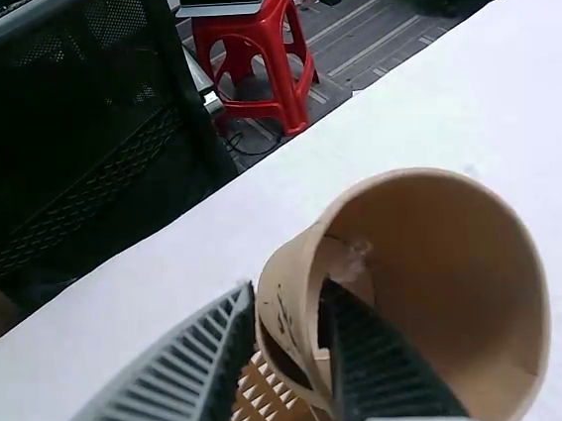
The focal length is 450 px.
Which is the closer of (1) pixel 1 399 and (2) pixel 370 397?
(2) pixel 370 397

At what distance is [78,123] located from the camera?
0.56 meters

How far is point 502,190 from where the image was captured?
1.307ft

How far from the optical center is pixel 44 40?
1.379 ft

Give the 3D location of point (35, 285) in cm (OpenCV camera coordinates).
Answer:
(-39.5, 12.1, 72.2)

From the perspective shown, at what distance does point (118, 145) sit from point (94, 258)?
0.21 metres

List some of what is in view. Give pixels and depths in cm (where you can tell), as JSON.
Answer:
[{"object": "bench", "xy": [477, 81], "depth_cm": 48.1}, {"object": "red stool", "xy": [280, 65], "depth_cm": 127.7}, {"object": "dark mesh chair", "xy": [71, 131]}]

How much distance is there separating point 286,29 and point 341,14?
36.2 centimetres

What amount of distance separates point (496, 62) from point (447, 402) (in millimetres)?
496

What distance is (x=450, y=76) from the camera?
1.616 ft

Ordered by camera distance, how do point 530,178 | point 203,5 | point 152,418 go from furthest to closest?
point 203,5 → point 530,178 → point 152,418

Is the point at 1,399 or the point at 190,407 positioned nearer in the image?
the point at 190,407

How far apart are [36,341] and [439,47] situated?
1.717 feet

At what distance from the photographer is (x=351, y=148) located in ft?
1.52

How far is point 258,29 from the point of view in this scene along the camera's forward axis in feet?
3.96

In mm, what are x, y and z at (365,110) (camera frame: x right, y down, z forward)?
(92, -109, 490)

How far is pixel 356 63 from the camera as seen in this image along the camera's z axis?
1572mm

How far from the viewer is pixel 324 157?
0.46 metres
